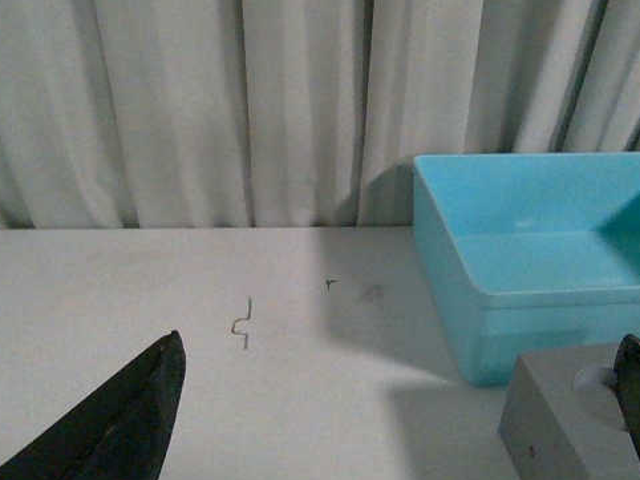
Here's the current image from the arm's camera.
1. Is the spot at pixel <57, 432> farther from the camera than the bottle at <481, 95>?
not in this picture
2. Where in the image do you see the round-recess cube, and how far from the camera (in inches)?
<567, 459>, 11 inches
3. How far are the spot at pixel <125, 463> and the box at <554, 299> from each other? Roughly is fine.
13 inches
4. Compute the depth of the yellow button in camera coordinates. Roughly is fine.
yellow button not found
